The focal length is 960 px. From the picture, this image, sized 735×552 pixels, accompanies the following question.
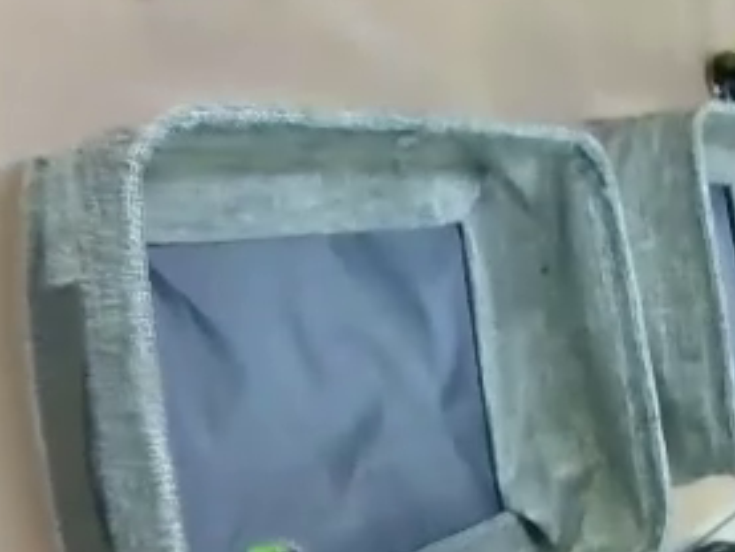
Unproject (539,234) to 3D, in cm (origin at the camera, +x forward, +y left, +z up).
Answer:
(50.5, -9.1, 2.2)

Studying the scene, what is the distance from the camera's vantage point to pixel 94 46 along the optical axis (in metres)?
0.376

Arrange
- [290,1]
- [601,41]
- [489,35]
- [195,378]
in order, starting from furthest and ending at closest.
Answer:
[601,41], [489,35], [290,1], [195,378]

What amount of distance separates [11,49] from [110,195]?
0.373 ft

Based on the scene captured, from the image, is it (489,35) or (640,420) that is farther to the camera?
(489,35)

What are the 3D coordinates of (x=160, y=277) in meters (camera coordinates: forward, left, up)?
(0.371, 0.081, 0.000)

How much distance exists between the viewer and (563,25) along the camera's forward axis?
2.054ft

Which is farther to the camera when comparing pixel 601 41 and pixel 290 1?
pixel 601 41

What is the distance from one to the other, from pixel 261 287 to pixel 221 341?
0.032m

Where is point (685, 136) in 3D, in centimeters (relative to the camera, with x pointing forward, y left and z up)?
(49.9, -17.2, 7.6)

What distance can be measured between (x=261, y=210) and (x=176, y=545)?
0.584 ft

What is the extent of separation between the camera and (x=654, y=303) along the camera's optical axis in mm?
513

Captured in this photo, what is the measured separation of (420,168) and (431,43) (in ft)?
0.320

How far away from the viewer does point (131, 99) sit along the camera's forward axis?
385 millimetres

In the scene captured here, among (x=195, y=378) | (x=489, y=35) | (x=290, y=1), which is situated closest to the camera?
(x=195, y=378)

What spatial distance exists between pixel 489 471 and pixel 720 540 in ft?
1.779

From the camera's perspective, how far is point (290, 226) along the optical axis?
422 millimetres

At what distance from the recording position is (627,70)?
676mm

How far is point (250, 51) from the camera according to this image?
1.424 feet

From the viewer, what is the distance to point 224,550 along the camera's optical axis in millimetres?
372

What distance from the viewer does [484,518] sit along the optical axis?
478 mm

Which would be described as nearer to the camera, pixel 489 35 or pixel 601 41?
pixel 489 35

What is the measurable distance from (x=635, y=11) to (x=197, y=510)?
525 mm
